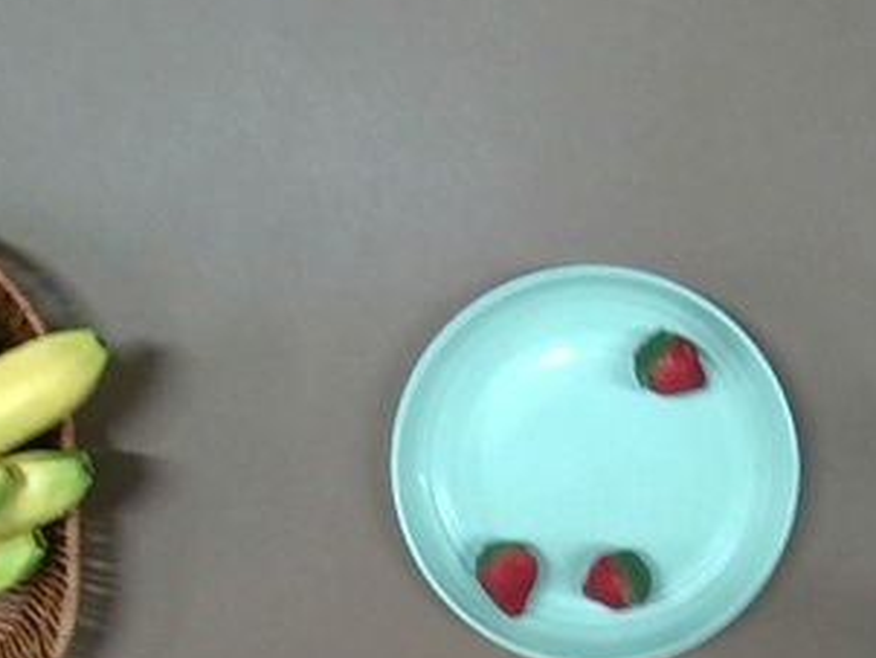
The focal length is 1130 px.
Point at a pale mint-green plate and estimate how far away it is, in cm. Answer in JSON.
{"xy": [529, 436], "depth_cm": 57.1}
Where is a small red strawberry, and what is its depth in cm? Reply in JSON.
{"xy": [671, 369], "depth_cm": 53.8}
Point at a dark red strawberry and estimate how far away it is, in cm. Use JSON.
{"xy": [619, 581], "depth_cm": 55.6}
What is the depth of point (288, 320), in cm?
57.5
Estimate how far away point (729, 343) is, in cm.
53.8
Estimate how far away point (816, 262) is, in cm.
54.7
